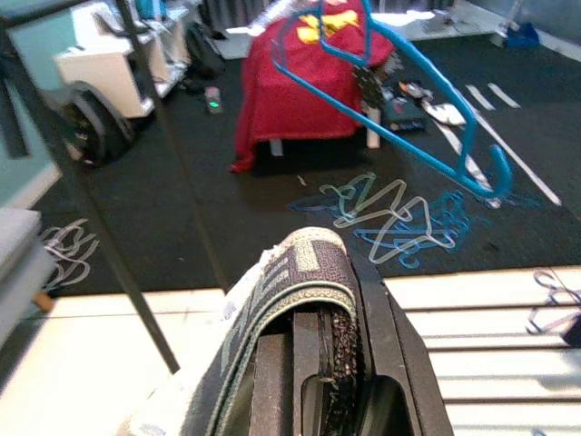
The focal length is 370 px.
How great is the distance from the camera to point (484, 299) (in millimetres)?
990

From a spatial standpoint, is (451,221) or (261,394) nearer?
(261,394)

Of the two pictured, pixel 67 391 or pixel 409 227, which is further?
pixel 409 227

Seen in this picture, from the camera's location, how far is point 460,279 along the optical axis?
3.445ft

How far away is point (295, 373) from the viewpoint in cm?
6.4

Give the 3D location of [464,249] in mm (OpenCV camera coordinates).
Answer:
(532, 104, 1132)

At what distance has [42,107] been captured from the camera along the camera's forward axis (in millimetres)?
343

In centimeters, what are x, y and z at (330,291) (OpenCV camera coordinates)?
(0.8, 1.5, 7.5)

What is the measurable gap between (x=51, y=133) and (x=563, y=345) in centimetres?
106.0

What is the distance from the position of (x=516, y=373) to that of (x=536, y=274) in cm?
33.7

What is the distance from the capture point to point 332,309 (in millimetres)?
76

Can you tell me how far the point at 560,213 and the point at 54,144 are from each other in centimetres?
140.9

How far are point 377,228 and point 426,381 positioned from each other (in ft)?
3.96

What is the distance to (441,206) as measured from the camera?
1.30 meters

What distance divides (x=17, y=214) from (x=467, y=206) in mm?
1365

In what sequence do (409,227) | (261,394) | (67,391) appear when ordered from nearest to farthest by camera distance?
(261,394) → (67,391) → (409,227)

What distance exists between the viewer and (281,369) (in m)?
0.07

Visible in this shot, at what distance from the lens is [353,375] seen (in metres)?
0.07

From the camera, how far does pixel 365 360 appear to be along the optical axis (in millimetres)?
69

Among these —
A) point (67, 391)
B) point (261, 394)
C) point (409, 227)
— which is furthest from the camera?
point (409, 227)

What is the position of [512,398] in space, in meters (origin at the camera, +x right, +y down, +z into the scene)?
(0.470, 0.387, 0.785)

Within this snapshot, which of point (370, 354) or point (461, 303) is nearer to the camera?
point (370, 354)

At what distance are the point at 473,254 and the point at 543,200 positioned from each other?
1.313 feet
